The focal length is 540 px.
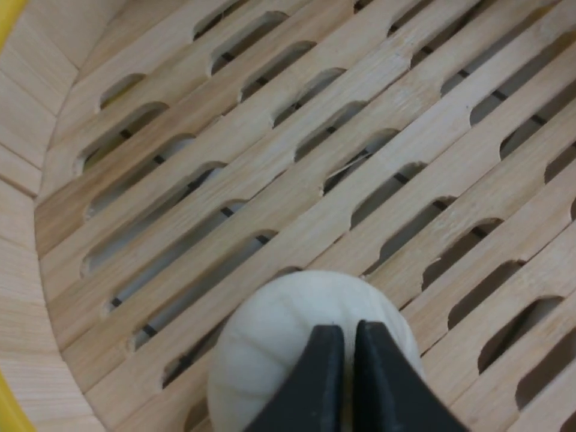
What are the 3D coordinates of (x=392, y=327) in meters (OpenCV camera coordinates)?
(0.023, 0.025, 0.118)

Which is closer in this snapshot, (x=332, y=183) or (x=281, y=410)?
(x=281, y=410)

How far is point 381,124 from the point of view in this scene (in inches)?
7.17

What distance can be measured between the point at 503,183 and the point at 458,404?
0.07 m

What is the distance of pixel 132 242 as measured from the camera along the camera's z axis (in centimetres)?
18.2

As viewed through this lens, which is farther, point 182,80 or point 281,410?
point 182,80

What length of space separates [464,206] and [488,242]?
0.01 meters

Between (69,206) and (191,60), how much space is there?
0.215 feet

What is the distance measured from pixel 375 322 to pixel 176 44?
0.13 meters

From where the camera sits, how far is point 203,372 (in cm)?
16.5

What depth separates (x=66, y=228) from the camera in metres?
0.19

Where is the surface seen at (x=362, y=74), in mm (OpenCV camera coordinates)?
(26, -49, 188)

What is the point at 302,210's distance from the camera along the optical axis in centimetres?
17.8

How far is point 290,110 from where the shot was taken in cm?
19.1

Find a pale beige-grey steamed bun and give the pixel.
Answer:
[274, 348]

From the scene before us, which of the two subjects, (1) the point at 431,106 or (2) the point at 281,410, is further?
(1) the point at 431,106

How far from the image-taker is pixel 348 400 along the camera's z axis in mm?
111

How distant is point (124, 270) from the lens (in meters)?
0.18
